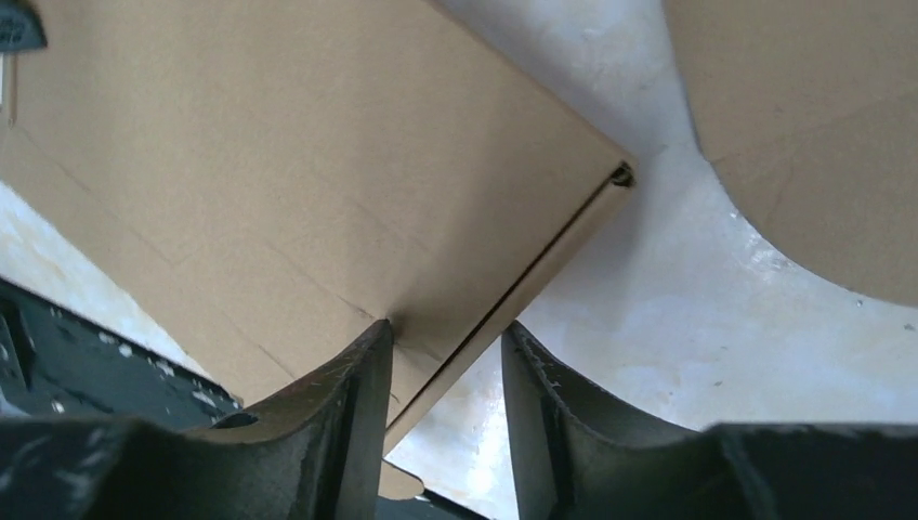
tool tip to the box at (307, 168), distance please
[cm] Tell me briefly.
6.4cm from the fingertips.
